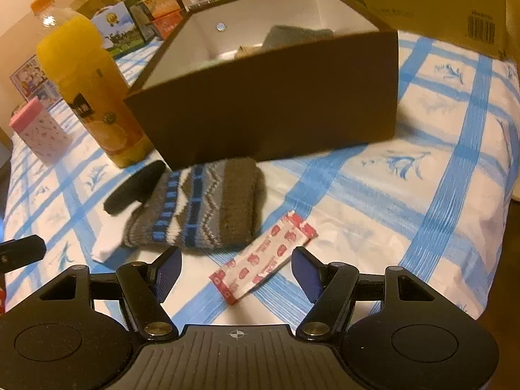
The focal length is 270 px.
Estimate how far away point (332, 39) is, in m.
0.17
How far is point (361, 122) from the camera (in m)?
0.23
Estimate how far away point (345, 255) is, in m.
0.19
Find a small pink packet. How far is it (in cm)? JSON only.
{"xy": [270, 250], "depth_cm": 20.6}
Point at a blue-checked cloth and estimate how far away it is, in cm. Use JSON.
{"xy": [421, 200], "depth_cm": 18.5}
